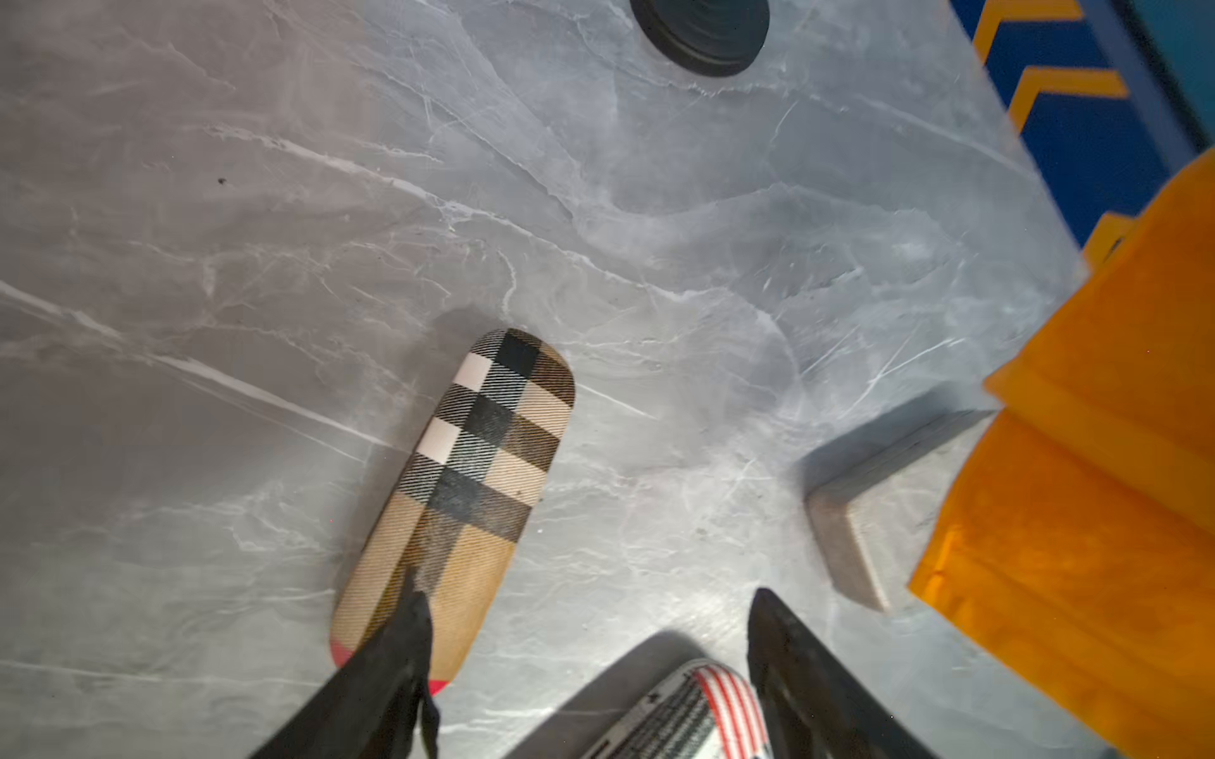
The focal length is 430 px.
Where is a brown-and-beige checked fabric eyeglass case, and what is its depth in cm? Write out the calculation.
Location: (466, 494)
Opposite edges: (397, 482), (518, 539)
Size in pixels = √((518 - 397)² + (539 - 482)²) = 134 px
Real size ≈ 5.8 cm
Depth = focal length × real size / size in pixels = 430 × 5.8 / 134 = 18.6 cm
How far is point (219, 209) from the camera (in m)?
0.22
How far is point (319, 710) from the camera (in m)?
0.07
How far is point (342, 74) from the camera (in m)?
0.25
